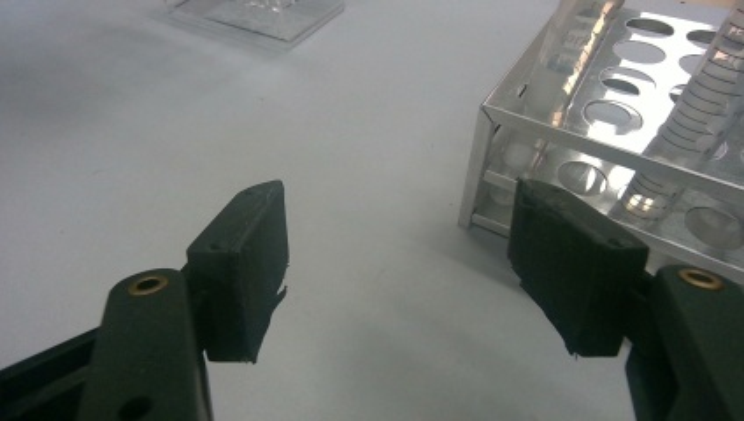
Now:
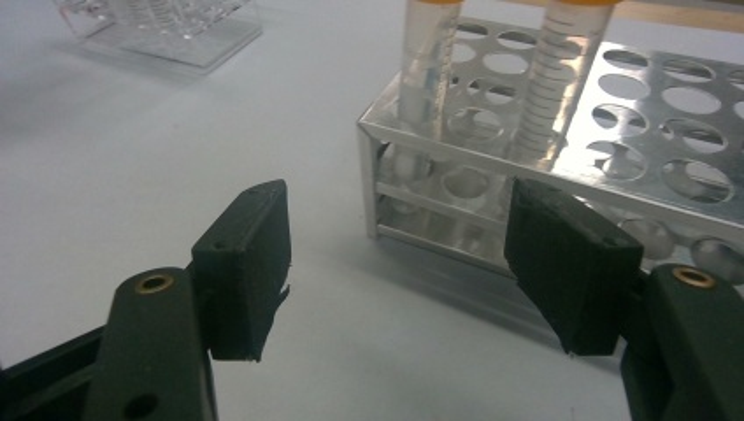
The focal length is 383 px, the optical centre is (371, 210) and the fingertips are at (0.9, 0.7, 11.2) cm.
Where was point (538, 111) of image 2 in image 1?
[703, 105]
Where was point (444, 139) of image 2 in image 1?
[573, 128]
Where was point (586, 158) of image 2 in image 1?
out of view
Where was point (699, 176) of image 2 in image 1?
out of view
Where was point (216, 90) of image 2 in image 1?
[301, 65]
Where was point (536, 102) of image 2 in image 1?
[702, 95]
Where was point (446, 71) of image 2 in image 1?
[588, 58]
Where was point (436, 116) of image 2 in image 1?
[568, 104]
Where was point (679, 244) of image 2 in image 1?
out of view
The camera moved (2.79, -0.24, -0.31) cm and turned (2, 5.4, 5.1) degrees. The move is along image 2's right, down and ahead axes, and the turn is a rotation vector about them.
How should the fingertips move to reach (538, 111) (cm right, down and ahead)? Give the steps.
In image 1: (703, 105)
Lens distortion: small
With the camera's turn undone = (703, 105) rotated by (-2, -5.4, -5.1) degrees = (633, 101)
Disparity in x = 633 − 538 = 95 px
Pixels from centre = 633 − 371 = 262 px
Depth = (focal length × move right − pixels from centre × move ahead) ÷ disparity = (383 × 2.79 − 262 × (-0.31)) ÷ 95 = (1068.57 − (-81.22)) ÷ 95 = 1149.79 ÷ 95 = 12.1 cm
Right of the camera = (x − centre x) × depth ÷ focal length = (538 − 371) × 12.1 ÷ 383 = 5.3 cm
Down from the camera = (y − centre y) × depth ÷ focal length = (111 − 210) × 12.1 ÷ 383 = -3.1 cm
Offset = (right, down, depth) − fingertips = (5.3, -3.1, 12.1) − (0.9, 0.7, 11.2) = (4.4, -3.8, 0.9) cm
Between the fingers? no
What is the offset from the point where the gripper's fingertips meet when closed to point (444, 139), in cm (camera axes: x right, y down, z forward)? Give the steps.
In image 1: (573, 128)
Lens distortion: small
With the camera's turn undone = (573, 128) rotated by (-2, -5.4, -5.1) degrees = (521, 130)
Disparity in x = 521 − 444 = 77 px
Pixels from centre = 521 − 371 = 150 px
Depth = (focal length × move right − pixels from centre × move ahead) ÷ disparity = (383 × 2.79 − 150 × (-0.31)) ÷ 77 = (1068.57 − (-46.5)) ÷ 77 = 1115.07 ÷ 77 = 14.5 cm
Right of the camera = (x − centre x) × depth ÷ focal length = (444 − 371) × 14.5 ÷ 383 = 2.8 cm
Down from the camera = (y − centre y) × depth ÷ focal length = (139 − 210) × 14.5 ÷ 383 = -2.7 cm
Offset = (right, down, depth) − fingertips = (2.8, -2.7, 14.5) − (0.9, 0.7, 11.2) = (1.9, -3.4, 3.3) cm
Between the fingers? no
